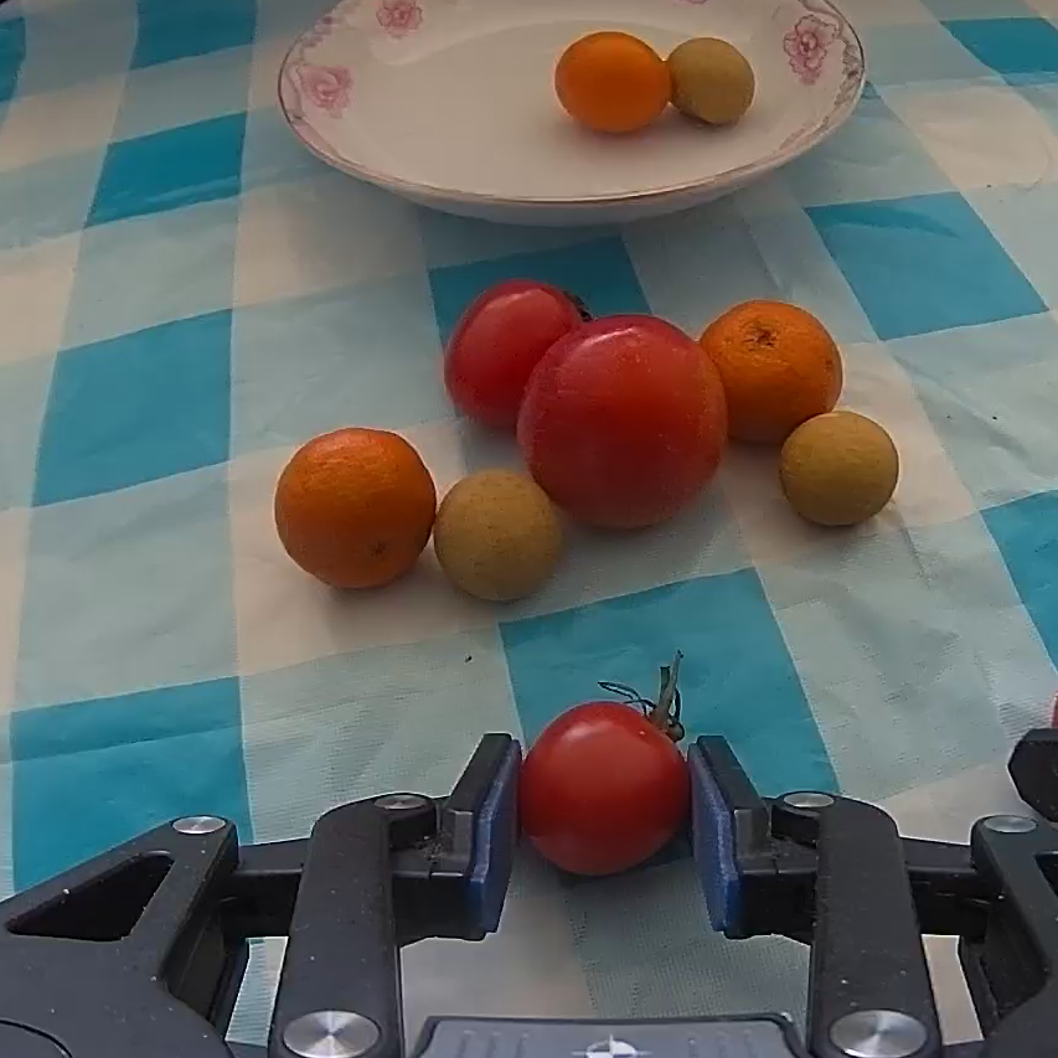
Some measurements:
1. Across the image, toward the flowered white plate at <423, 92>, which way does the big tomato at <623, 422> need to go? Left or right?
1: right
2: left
2
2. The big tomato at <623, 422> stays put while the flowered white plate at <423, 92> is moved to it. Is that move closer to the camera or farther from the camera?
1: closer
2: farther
1
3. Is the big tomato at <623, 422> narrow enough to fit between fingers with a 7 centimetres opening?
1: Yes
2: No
1
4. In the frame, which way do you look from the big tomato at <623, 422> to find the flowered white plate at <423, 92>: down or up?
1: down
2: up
2
